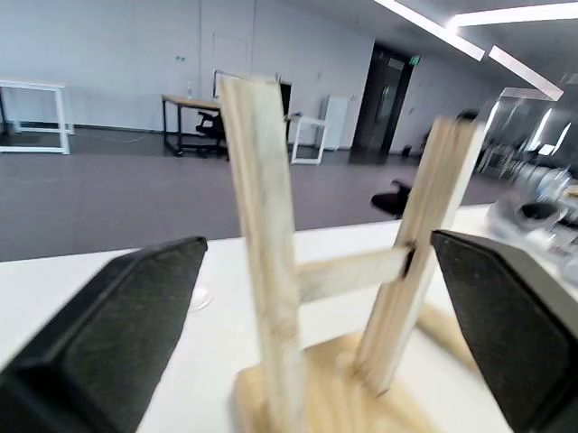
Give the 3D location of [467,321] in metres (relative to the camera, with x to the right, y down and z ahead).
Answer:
(0.048, 0.026, 0.078)

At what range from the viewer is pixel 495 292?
0.067 meters

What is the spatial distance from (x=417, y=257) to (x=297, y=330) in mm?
100

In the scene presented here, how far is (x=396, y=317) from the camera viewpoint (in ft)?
0.704

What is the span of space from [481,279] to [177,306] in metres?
0.085

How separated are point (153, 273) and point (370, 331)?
0.693ft

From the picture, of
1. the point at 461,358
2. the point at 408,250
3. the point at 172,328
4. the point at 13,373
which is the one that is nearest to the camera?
the point at 13,373

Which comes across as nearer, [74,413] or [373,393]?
[74,413]

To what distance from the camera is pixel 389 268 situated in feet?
0.610

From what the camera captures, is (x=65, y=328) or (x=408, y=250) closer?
(x=65, y=328)

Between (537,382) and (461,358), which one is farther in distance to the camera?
(461,358)

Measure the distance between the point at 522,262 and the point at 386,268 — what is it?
12.1 cm

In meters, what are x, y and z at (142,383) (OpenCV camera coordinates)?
(-0.037, 0.036, 0.065)

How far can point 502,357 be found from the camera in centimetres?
6.5

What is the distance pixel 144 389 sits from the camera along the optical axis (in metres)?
0.065

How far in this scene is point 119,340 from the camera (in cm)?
5.8

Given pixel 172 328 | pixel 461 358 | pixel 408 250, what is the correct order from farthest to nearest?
pixel 461 358, pixel 408 250, pixel 172 328

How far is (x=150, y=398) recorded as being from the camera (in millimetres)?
68

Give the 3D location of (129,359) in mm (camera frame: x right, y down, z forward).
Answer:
(-38, 29, 60)

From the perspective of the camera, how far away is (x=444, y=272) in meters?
0.091

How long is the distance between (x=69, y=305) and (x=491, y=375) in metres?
0.097

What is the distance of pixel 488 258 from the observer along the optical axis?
7.0cm
